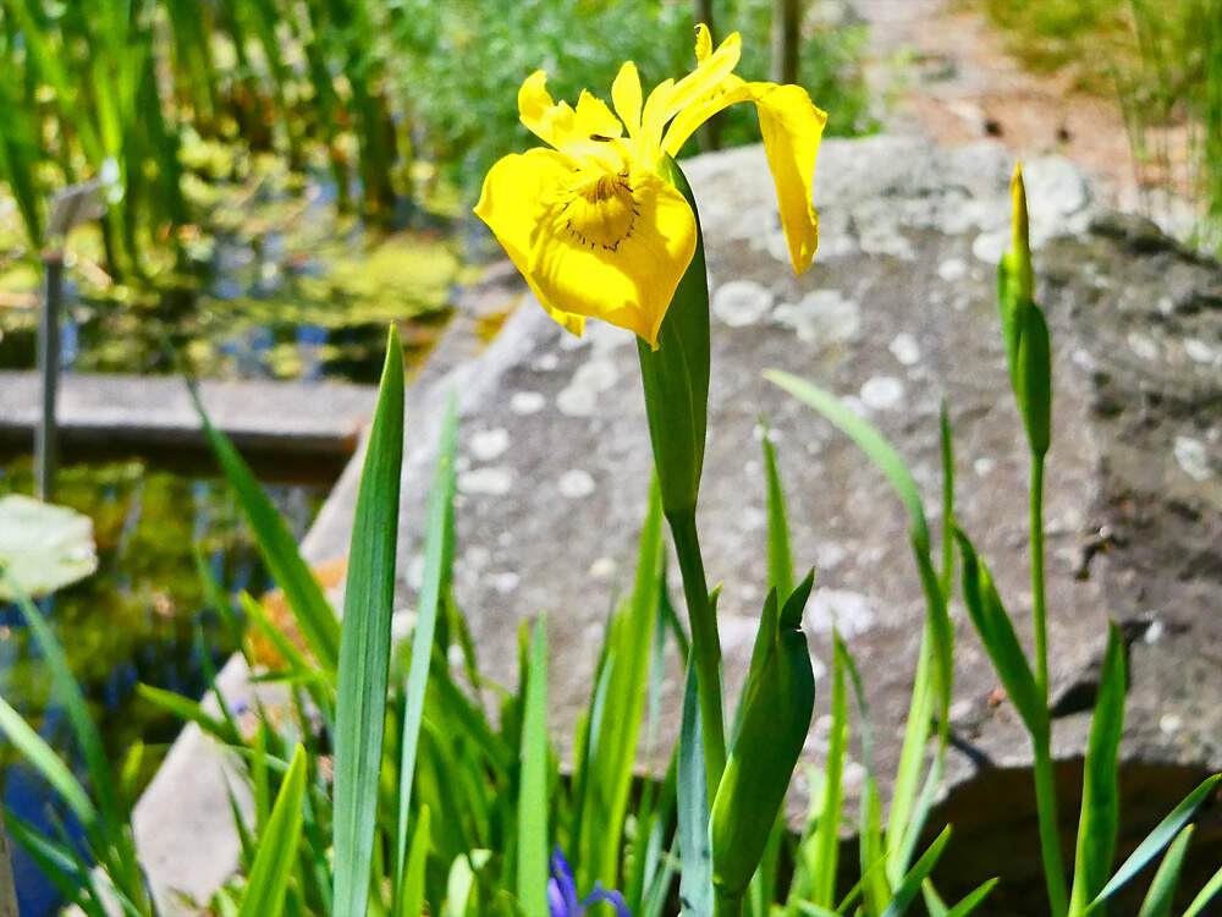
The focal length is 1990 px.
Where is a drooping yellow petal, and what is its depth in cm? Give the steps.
Position in the image: (593, 237)
Edges: (485, 179), (678, 281)
Apparent size = sqrt((678 - 485)^2 + (281 - 179)^2) = 218 px
Physical size: about 5.1 cm
Distance from the camera = focal length * physical size / apparent size = 1990 * 5.1 / 218 = 46.6 cm
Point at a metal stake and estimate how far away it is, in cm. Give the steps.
Position in the image: (49, 377)
Edges: (44, 499), (54, 252)
Apparent size = sqrt((54 - 44)^2 + (499 - 252)^2) = 247 px
Physical size: about 14.1 cm
Distance from the camera = focal length * physical size / apparent size = 1990 * 14.1 / 247 = 113.6 cm
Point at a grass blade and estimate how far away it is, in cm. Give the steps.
Position in the image: (428, 621)
Edges: (395, 893), (453, 397)
Apparent size = sqrt((453 - 395)^2 + (893 - 397)^2) = 499 px
Physical size: about 14.9 cm
Distance from the camera = focal length * physical size / apparent size = 1990 * 14.9 / 499 = 59.4 cm
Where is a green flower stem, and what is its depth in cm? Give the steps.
Position in the image: (703, 642)
Edges: (684, 514), (714, 796)
Apparent size = sqrt((714 - 684)^2 + (796 - 514)^2) = 284 px
Physical size: about 7.3 cm
Distance from the camera = focal length * physical size / apparent size = 1990 * 7.3 / 284 = 51.2 cm
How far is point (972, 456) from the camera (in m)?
0.959
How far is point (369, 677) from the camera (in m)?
0.528
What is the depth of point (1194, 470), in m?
0.940
